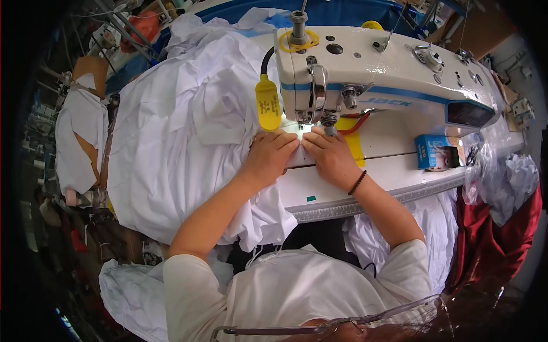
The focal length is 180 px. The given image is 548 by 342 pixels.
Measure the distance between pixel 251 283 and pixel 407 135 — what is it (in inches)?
18.26

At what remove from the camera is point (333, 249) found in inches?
20.21

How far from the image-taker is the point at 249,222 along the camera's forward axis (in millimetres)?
312

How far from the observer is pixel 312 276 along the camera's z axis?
0.861ft

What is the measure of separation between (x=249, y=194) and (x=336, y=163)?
16.8 centimetres

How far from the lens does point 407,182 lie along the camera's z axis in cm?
33.2

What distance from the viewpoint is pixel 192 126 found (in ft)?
1.155

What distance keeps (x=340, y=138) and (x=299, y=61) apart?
203 millimetres

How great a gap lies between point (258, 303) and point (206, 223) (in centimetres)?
16.9

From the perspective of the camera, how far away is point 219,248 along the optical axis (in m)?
0.611

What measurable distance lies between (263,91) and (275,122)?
0.138ft

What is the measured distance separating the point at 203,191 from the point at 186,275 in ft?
0.641

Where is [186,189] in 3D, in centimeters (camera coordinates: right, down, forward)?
(-22.3, 4.5, 34.5)

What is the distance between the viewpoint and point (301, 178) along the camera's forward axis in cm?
35.8

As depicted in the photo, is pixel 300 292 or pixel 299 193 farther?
pixel 299 193

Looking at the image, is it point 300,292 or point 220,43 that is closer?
point 300,292

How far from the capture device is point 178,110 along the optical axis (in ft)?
1.084

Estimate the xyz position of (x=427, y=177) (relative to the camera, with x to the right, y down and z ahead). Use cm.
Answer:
(34.8, 2.0, 33.2)

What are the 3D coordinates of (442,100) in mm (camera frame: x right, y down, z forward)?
(213, -95, 154)

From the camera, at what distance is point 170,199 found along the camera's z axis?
1.138ft
